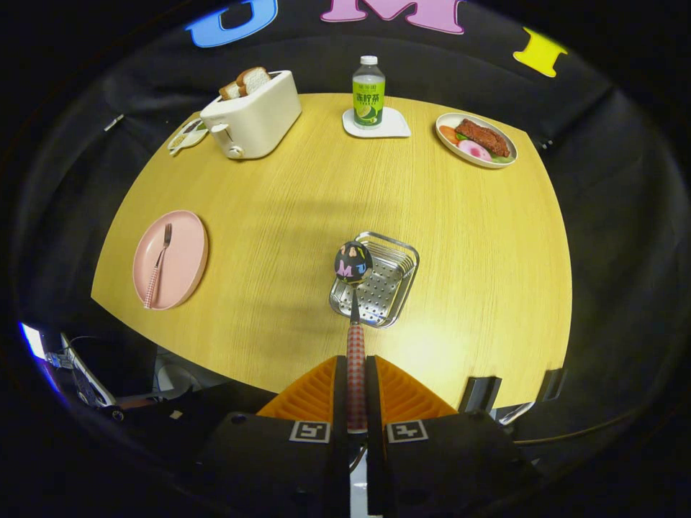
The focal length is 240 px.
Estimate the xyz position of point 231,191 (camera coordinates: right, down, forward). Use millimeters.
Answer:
(-236, -162, 429)

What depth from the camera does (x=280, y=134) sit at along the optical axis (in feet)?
1.481

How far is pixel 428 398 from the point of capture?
84 millimetres

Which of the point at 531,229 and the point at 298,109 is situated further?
the point at 298,109

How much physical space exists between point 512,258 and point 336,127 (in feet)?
1.597

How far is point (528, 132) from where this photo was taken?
56.4cm

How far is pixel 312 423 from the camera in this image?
6.5 centimetres

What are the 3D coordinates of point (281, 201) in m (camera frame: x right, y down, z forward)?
(-0.117, -0.121, 0.406)

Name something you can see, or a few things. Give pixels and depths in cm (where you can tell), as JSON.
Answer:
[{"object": "small dish", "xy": [186, 135], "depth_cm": 53.2}, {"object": "wire holder", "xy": [390, 277]}, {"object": "white coaster", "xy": [390, 126], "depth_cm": 45.1}, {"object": "pink plate", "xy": [184, 244], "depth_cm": 38.7}, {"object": "spoon", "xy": [353, 279]}, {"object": "fork", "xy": [156, 267], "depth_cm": 37.0}]

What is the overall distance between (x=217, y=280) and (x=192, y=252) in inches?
3.45

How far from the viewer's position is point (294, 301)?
34.1 cm

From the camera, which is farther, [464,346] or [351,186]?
[351,186]

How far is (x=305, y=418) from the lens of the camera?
0.074 metres

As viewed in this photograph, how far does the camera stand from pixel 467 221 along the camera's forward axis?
35.8 cm

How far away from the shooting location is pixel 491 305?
1.007ft

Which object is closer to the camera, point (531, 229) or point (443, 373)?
point (443, 373)

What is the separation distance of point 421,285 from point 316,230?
0.191m

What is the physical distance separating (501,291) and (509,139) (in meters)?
0.422
